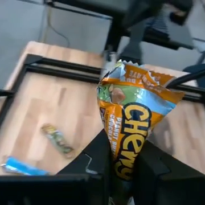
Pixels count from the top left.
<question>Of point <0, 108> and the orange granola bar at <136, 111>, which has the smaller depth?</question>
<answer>the orange granola bar at <136, 111></answer>
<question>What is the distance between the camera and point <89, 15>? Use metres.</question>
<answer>about 2.699m</answer>
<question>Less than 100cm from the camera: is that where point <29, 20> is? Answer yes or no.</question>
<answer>no</answer>
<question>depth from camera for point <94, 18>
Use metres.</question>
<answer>about 2.669m</answer>
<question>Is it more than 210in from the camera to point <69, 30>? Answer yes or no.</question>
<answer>no</answer>
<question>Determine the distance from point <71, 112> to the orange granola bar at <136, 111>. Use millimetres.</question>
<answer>about 552mm</answer>
